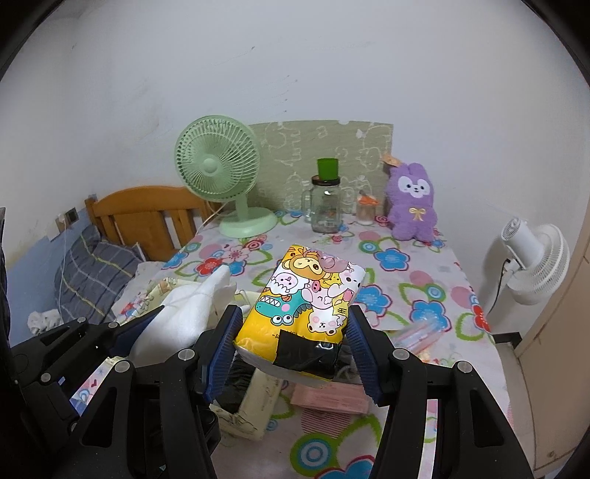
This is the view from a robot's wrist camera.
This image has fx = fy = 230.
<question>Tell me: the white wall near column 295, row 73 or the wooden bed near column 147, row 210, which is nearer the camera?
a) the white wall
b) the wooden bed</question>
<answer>a)</answer>
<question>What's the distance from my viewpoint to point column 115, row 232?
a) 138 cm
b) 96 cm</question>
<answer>b)</answer>
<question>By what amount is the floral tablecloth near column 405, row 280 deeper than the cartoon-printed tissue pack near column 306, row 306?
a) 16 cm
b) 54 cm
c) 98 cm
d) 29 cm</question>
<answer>d)</answer>
